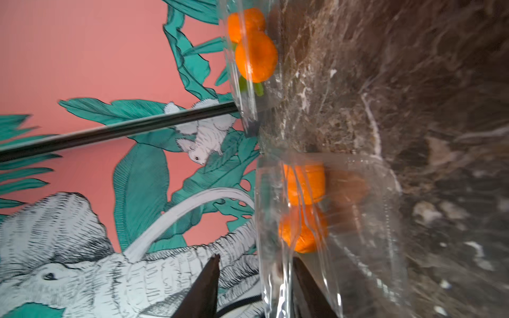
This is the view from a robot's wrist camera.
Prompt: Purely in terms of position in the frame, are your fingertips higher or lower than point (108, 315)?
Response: higher

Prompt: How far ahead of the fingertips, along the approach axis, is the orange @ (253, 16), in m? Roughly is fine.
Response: 0.26 m

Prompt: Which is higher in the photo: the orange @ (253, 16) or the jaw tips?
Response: the orange @ (253, 16)

